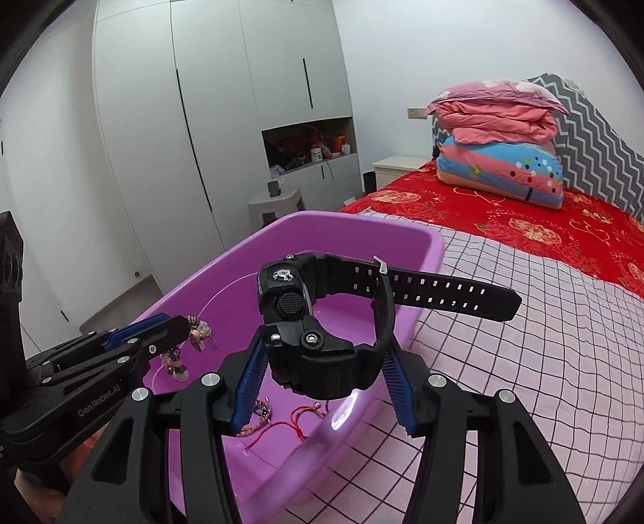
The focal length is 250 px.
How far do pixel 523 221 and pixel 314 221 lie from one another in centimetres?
79.8

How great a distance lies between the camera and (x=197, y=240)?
1444mm

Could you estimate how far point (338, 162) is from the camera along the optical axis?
2.097 meters

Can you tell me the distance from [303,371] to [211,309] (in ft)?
0.887

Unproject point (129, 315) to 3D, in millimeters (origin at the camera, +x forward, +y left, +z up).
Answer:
(1433, 1474, -307)

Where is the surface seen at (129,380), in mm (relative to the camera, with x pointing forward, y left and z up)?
(75, 85, -46)

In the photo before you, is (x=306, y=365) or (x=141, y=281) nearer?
(x=306, y=365)

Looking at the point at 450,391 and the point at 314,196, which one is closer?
the point at 450,391

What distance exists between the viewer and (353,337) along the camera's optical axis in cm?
40.2

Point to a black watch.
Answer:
(322, 318)

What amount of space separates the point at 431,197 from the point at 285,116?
1.294 m

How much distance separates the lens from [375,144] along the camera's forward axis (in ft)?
6.802

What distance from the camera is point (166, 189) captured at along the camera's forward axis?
1185 millimetres

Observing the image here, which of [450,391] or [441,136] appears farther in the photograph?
[441,136]

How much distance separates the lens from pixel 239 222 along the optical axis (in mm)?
1625

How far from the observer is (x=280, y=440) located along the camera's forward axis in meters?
0.270

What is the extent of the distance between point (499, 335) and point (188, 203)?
5.241ft

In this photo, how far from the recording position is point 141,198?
109.2cm
